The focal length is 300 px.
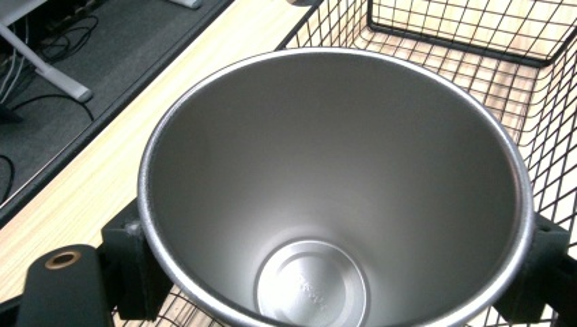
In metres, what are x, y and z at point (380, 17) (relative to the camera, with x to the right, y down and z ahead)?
(0.084, -0.134, 0.269)

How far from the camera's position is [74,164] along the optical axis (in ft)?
0.820

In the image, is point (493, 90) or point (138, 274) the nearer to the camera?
point (138, 274)

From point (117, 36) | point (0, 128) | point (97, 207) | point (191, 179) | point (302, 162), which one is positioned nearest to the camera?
point (191, 179)

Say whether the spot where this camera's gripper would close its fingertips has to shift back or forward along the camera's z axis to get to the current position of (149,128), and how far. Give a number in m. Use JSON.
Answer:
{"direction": "forward", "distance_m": 0.145}

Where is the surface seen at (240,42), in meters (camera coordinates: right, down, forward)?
(-0.049, -0.121, 0.296)

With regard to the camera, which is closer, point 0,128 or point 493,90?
point 493,90

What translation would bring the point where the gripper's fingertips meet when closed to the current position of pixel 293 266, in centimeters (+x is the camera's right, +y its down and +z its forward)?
(-0.8, 3.3, 0.3)

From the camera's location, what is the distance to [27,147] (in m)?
1.250

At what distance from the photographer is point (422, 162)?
0.078 m

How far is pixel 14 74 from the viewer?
1.510 metres

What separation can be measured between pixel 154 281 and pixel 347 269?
0.070 m

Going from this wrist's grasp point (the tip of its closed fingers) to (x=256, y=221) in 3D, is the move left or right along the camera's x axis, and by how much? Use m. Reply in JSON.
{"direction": "left", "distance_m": 0.021}

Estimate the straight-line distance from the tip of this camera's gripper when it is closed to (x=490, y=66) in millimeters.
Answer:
205

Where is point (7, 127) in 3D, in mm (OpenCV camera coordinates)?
(-1285, -166, 1341)

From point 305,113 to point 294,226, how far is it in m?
0.049

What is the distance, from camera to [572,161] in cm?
18.1

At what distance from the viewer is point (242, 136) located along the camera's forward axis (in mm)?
85

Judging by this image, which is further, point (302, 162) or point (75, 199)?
point (75, 199)

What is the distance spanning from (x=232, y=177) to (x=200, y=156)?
1.5 centimetres

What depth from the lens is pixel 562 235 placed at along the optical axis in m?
0.059

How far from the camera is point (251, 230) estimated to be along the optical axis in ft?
0.327

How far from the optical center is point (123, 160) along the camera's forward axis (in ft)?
0.801

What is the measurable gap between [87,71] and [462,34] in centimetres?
170.2

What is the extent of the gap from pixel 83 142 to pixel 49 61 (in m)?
1.771

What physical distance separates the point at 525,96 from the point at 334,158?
0.654 ft

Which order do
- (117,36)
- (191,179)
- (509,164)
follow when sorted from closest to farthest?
(509,164)
(191,179)
(117,36)
